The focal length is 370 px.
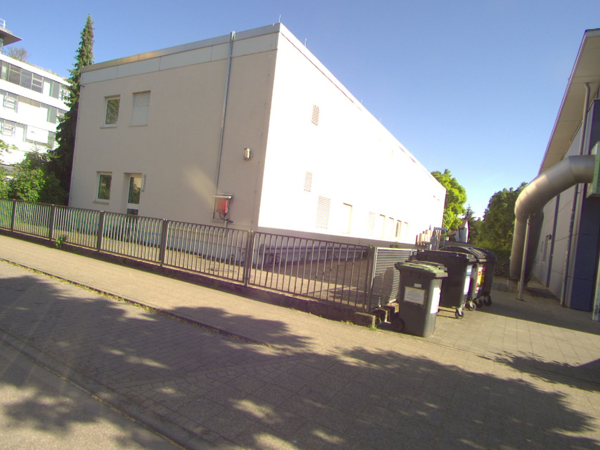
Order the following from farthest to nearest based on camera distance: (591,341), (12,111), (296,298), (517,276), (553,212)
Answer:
(12,111) > (553,212) > (517,276) > (591,341) > (296,298)

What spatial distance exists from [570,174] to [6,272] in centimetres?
1403

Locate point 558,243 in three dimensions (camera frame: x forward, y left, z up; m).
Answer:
(15.95, -10.88, -0.75)

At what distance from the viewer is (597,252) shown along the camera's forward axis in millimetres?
10995

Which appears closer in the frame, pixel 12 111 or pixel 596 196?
pixel 596 196

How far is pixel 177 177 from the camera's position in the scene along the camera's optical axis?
15.4 metres

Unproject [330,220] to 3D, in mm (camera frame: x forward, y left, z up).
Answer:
(18338, -1467, 202)

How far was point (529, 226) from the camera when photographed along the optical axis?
11.8 metres

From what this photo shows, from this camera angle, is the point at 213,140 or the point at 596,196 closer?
the point at 596,196

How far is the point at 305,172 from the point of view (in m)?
15.8

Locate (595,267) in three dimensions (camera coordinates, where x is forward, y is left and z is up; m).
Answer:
(10.96, -8.53, -1.19)

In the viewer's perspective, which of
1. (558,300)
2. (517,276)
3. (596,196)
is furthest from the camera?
(517,276)

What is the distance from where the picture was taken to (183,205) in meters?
15.1

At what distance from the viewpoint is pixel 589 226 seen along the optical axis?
36.4 feet

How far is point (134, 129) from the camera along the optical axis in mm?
17017

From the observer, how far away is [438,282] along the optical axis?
19.2ft

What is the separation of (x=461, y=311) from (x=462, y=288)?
460 millimetres

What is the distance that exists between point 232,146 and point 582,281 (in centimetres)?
1207

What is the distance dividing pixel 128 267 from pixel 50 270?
1.65m

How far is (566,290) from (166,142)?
15.6 metres

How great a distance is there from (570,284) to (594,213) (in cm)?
219

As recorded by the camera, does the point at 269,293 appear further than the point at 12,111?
No

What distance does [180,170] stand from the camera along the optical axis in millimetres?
15361
